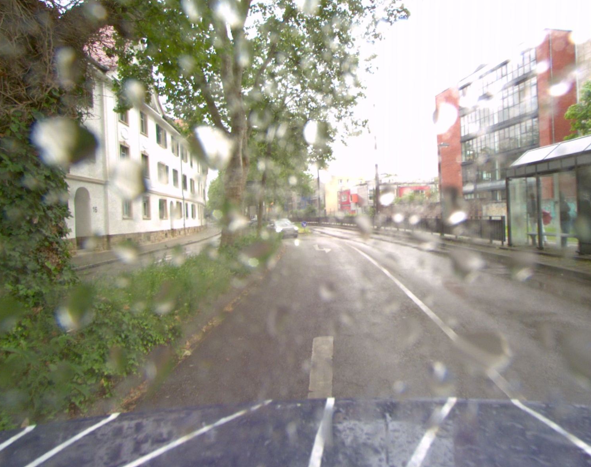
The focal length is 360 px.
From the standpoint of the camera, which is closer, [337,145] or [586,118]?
[337,145]

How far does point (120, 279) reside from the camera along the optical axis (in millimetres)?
7714

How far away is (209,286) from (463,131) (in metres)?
45.3

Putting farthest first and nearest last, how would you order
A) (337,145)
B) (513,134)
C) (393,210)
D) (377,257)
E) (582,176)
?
(393,210), (513,134), (337,145), (377,257), (582,176)

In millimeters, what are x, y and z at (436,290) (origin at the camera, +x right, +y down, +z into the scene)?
(3024, 1206, 7416)

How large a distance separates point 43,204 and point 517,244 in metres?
12.1

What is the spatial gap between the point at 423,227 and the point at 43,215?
59.5 ft

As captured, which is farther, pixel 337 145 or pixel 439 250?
pixel 337 145

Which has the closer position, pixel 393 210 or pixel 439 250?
pixel 439 250

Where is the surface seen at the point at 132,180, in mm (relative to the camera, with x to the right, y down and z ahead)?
(-10315, -3409, 24245)

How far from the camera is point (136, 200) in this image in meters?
24.8

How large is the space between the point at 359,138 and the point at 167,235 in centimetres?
1991

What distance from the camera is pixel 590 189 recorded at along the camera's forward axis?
25.9ft

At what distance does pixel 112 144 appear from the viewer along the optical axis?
21.7 m

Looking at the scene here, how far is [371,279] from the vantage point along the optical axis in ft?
29.3

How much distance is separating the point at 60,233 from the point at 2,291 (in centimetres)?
87

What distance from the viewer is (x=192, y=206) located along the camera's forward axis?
1641 inches

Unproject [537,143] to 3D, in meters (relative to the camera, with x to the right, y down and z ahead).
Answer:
(23.29, -8.61, 31.96)

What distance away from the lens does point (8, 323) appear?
319 cm

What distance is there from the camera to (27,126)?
3390 millimetres

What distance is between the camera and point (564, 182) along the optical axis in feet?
28.8

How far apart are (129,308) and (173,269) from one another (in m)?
3.61

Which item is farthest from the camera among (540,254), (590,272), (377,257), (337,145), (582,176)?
(337,145)
